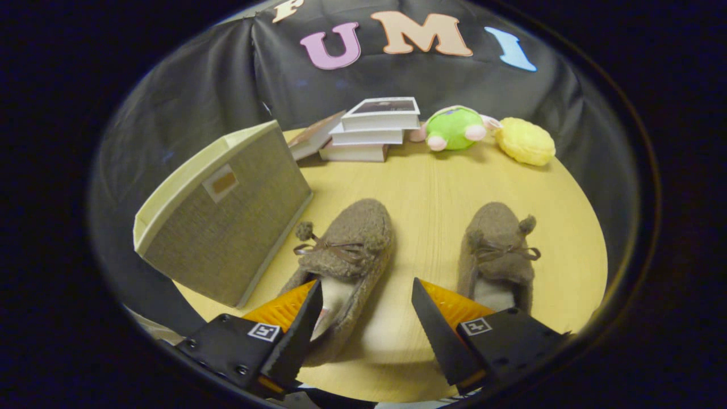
> Compute the depth of the spot at pixel <240, 280> in camera coordinates.
~0.210 metres.
> Estimate how far the spot at pixel <429, 241> lies from the spot at pixel <258, 167> in the physical scene.
~0.269 metres.
> Is the spot at pixel <296, 178> or is the spot at pixel <430, 266> the farther one from the camera?
The spot at pixel <296, 178>.
> Is distance camera to the spot at pixel <422, 226> smaller than 0.15 metres?
No.
